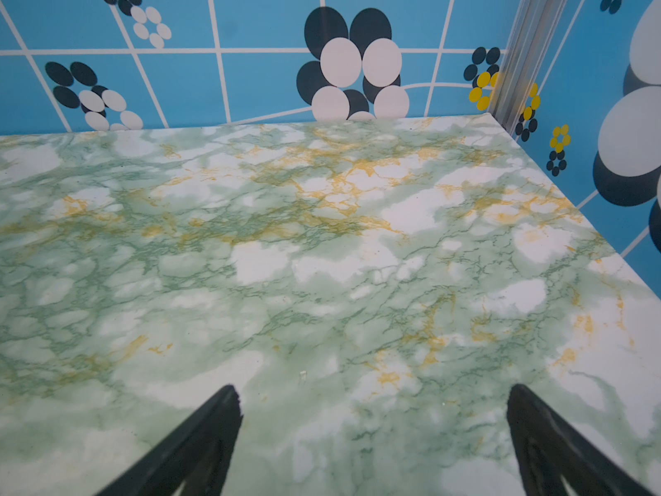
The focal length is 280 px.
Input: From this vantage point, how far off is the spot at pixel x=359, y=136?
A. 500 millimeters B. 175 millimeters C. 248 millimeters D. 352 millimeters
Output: D. 352 millimeters
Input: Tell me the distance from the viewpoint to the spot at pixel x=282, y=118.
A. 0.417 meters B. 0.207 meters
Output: A. 0.417 meters
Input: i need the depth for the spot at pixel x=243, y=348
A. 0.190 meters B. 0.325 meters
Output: A. 0.190 meters
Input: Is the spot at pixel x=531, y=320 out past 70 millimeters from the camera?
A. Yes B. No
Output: A. Yes
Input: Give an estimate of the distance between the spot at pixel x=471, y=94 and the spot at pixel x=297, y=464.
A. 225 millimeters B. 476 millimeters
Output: B. 476 millimeters
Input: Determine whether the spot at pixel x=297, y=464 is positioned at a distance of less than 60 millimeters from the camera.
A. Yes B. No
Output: B. No
